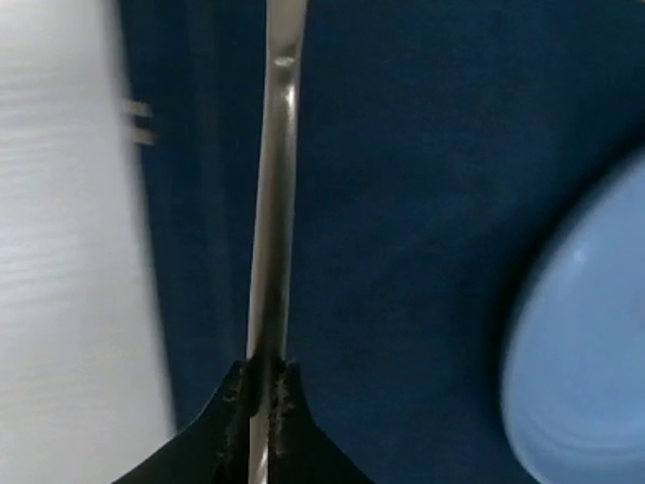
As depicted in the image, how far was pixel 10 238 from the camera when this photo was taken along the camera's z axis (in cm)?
20.3

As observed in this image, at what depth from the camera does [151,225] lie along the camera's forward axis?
213 millimetres

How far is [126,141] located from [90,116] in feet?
0.04

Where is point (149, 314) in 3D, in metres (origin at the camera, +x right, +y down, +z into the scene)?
(-0.062, 0.026, 0.229)

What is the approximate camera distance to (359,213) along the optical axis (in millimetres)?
233

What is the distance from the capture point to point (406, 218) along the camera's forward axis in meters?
0.24

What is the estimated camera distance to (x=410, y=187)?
9.24 inches

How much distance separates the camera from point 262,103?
0.21 metres

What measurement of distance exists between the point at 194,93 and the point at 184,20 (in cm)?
2.1

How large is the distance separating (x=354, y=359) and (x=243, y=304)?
5.5cm

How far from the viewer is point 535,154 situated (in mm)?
244

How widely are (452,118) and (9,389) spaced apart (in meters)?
0.18

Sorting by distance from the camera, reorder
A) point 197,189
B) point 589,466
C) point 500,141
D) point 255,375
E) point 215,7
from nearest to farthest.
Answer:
point 255,375, point 215,7, point 197,189, point 500,141, point 589,466

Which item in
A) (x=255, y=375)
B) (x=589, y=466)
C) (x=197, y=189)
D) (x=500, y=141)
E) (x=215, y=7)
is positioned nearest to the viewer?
(x=255, y=375)

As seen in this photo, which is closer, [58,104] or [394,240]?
[58,104]

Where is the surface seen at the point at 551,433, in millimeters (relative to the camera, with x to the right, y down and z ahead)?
(107, 90, 302)

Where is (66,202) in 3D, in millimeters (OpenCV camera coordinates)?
(-81, -13, 204)

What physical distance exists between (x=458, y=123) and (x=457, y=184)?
0.02 metres

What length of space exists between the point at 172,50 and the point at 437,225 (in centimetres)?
11.2

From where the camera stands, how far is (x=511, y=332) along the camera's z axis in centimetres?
24.9

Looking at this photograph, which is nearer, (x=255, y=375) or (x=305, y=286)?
(x=255, y=375)

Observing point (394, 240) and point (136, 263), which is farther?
point (394, 240)

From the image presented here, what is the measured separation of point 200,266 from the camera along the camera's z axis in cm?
22.3
